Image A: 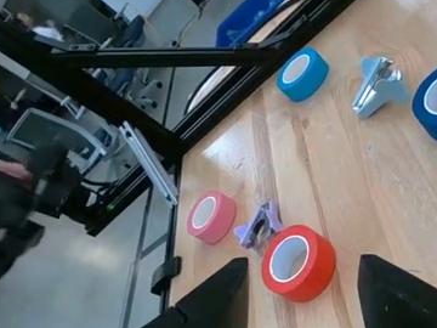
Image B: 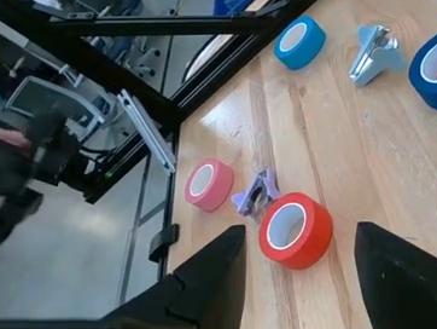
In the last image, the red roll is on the right.
